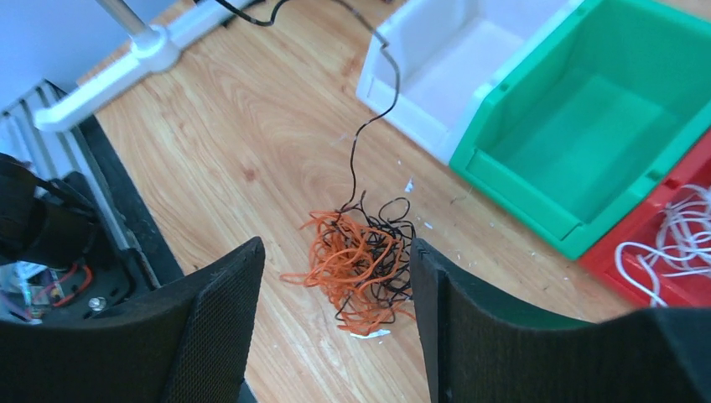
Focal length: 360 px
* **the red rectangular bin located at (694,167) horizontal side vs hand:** right
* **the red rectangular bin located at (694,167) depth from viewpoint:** 8.5 inches
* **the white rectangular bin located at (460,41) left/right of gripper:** right
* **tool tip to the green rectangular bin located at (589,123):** 11.5 inches
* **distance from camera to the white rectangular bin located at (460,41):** 15.2 inches
